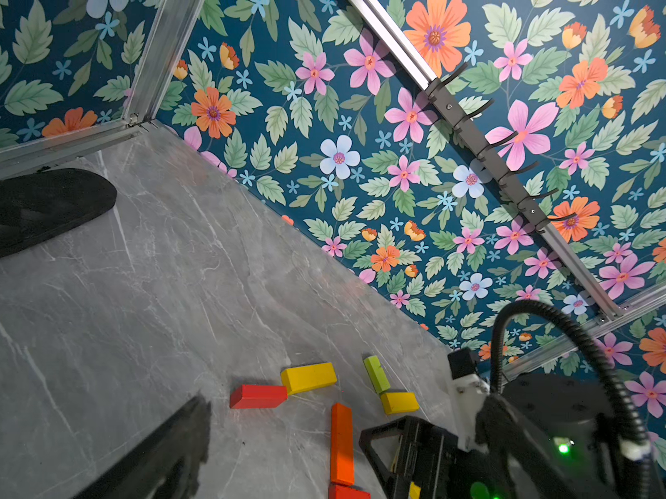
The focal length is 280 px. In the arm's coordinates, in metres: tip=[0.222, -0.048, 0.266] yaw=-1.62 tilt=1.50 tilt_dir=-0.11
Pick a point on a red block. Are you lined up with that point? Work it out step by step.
Red block: at (252, 396)
Spot straight below the gripper: below the picture
Gap right in the picture ≈ 0.056 m
Gap up in the picture ≈ 0.136 m
Picture right, in the arm's axes = (cos(yaw), sin(yaw)) = (cos(-1.62), sin(-1.62)) = (-0.049, -0.999)
Picture up, in the arm's axes = (-sin(yaw), cos(yaw)) = (0.999, -0.049)
Move = gap right * picture right + gap up * picture up = 0.056 * (-0.049, -0.999) + 0.136 * (0.999, -0.049) = (0.133, -0.063) m
Target = tip + move = (0.222, -0.048) + (0.133, -0.063) = (0.355, -0.111) m
Distance to move = sqrt(0.133^2 + (-0.063)^2) = 0.147 m
Lined up (within 0.02 m)? 0.147 >= 0.02, so no
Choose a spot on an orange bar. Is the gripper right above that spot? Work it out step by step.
Orange bar: at (341, 413)
Spot straight below the gripper: below the picture
Gap right in the picture ≈ 0.198 m
Gap up in the picture ≈ 0.174 m
Picture right, in the arm's axes = (cos(yaw), sin(yaw)) = (cos(-1.62), sin(-1.62)) = (-0.049, -0.999)
Picture up, in the arm's axes = (-sin(yaw), cos(yaw)) = (0.999, -0.049)
Move = gap right * picture right + gap up * picture up = 0.198 * (-0.049, -0.999) + 0.174 * (0.999, -0.049) = (0.164, -0.206) m
Target = tip + move = (0.222, -0.048) + (0.164, -0.206) = (0.386, -0.254) m
Distance to move = sqrt(0.164^2 + (-0.206)^2) = 0.263 m
Lined up (within 0.02 m)? 0.263 >= 0.02, so no
